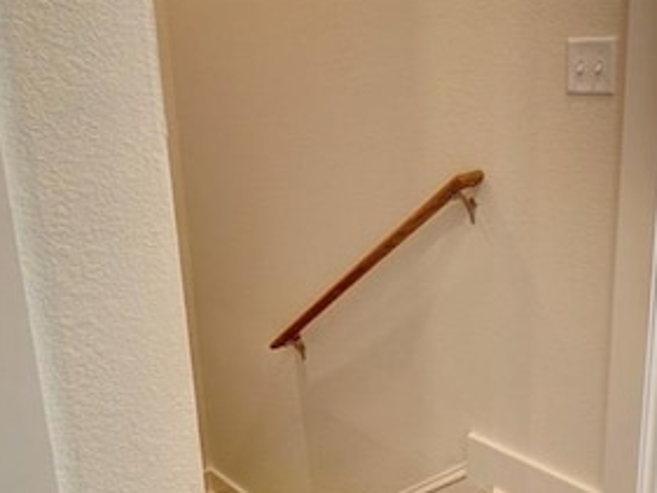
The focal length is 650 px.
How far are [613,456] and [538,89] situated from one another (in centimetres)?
82

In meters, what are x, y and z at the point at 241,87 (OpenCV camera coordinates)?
(-0.26, -0.54, 2.32)

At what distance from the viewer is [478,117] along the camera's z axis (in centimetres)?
148

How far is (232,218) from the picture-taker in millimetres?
2597

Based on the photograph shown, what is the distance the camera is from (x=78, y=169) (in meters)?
0.65

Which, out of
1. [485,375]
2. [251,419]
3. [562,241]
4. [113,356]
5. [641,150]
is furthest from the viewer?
[251,419]

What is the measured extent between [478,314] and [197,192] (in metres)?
1.51

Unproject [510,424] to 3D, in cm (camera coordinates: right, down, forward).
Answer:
(46, 44, 157)

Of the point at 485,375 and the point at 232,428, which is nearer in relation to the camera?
the point at 485,375

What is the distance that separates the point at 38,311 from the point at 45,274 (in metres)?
0.03

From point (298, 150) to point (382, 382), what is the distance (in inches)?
30.3

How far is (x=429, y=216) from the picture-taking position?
161cm

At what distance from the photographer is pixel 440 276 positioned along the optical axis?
1693mm

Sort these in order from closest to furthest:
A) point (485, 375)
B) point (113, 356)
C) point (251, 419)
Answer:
point (113, 356), point (485, 375), point (251, 419)

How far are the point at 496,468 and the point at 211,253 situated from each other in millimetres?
1567

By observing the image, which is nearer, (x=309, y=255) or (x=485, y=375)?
(x=485, y=375)

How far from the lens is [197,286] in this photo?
2.99m

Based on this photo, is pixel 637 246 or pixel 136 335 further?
pixel 637 246

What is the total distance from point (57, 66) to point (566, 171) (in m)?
0.99

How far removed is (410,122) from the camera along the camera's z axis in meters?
1.67

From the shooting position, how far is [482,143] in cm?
148

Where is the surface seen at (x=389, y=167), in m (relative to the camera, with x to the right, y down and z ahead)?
(0.18, -0.22, 1.77)

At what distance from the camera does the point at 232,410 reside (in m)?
3.02
